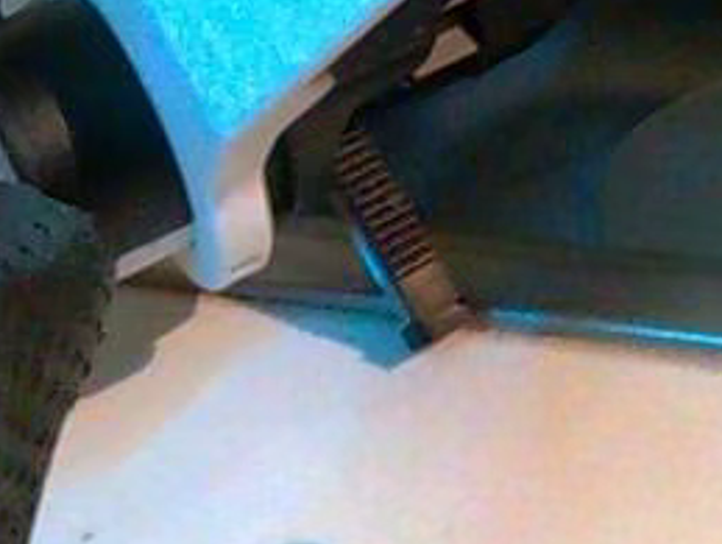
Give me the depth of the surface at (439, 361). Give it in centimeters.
21.7cm
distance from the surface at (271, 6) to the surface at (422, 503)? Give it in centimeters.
9.5cm
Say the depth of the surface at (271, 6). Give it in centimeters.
13.5cm
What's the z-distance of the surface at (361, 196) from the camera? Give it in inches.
8.3in
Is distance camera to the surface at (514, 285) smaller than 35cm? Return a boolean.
true
